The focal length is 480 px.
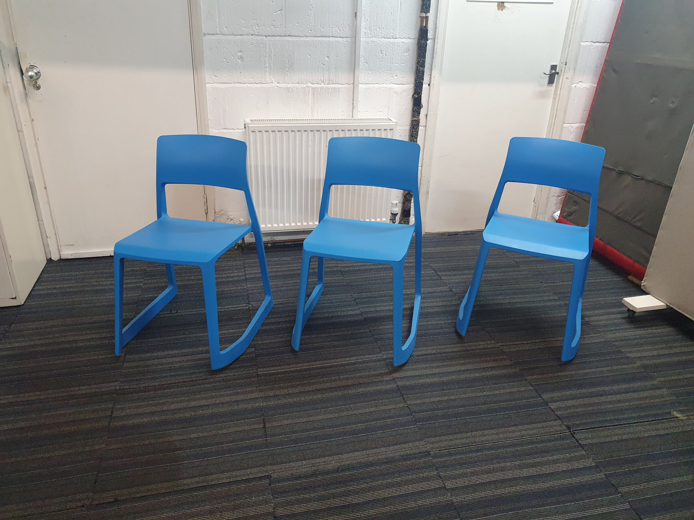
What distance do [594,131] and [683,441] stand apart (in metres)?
1.97

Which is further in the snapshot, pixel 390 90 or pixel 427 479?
pixel 390 90

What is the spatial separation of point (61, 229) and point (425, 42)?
7.32 ft

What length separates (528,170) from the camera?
6.91 feet

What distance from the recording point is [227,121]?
260 cm

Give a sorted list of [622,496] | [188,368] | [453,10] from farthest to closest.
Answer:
[453,10]
[188,368]
[622,496]

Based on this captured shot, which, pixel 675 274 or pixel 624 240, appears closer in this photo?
pixel 675 274

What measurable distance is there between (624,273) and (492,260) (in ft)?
2.40

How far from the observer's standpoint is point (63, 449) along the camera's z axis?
1475 mm

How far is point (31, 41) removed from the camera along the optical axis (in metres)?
2.22

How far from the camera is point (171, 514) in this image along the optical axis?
1.29 meters

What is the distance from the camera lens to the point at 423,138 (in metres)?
2.88

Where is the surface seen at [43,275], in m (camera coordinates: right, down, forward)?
(-1.58, 0.08, 2.49)

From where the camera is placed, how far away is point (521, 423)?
1640 millimetres

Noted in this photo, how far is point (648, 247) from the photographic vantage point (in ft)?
8.45

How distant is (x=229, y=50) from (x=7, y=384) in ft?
5.91

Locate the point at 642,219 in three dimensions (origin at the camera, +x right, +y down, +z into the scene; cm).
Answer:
(160, -22, 260)

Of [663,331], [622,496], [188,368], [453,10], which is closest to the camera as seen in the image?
[622,496]

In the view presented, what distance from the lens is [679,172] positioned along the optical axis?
7.07 feet

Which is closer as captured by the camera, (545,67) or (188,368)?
(188,368)

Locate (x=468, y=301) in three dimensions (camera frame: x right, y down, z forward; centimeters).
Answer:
(52, 18, 203)

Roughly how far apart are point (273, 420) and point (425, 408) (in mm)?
528

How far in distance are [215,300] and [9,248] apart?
112 centimetres
